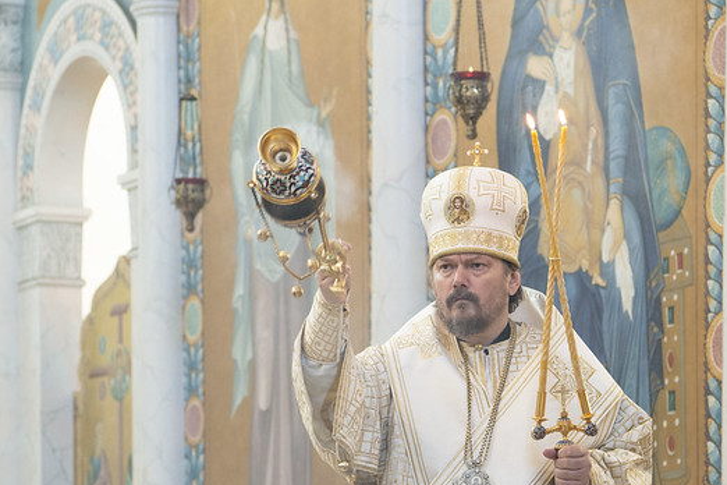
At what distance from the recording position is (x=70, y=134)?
79.9 feet

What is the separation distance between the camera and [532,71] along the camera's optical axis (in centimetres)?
1481

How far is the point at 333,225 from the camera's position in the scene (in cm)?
1808

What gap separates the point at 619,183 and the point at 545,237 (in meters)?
0.89

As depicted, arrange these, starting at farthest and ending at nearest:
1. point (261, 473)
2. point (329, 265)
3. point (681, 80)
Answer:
point (261, 473) > point (681, 80) > point (329, 265)

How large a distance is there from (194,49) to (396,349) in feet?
42.9

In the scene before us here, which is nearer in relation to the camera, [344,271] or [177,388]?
[344,271]

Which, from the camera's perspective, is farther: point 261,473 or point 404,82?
point 261,473

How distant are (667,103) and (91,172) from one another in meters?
13.7

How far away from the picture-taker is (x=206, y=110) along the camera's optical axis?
20277 millimetres

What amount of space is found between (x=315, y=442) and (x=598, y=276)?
6.82 meters

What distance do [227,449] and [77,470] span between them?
460 centimetres

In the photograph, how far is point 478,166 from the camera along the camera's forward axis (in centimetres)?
773

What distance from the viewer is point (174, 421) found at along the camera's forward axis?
20526 mm

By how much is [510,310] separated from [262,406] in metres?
11.6

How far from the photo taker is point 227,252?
19846 millimetres

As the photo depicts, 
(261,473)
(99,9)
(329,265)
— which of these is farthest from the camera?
(99,9)

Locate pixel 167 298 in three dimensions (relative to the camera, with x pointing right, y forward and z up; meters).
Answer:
(-1.39, 20.61, -0.40)

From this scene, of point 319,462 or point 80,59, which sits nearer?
point 319,462

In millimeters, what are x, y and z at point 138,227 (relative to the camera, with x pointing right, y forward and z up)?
(-1639, 21114, 107)

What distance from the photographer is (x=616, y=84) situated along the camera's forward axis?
45.6ft

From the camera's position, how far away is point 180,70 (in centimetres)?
2080

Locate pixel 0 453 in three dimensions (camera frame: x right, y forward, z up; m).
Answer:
(-3.10, 24.76, -1.80)
